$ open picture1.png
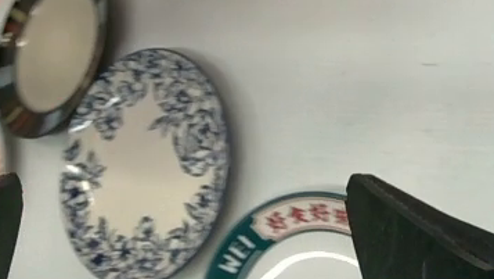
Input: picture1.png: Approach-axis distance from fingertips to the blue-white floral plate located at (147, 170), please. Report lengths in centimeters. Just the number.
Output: 20.8
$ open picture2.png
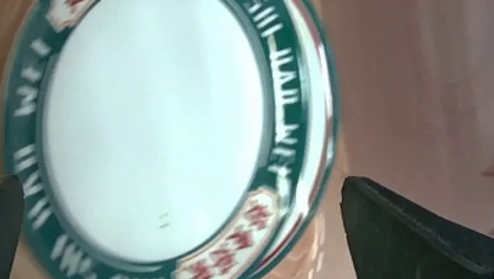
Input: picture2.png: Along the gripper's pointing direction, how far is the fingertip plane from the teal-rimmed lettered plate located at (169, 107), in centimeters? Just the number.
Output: 12.6
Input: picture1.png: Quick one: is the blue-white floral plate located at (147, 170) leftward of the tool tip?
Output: yes
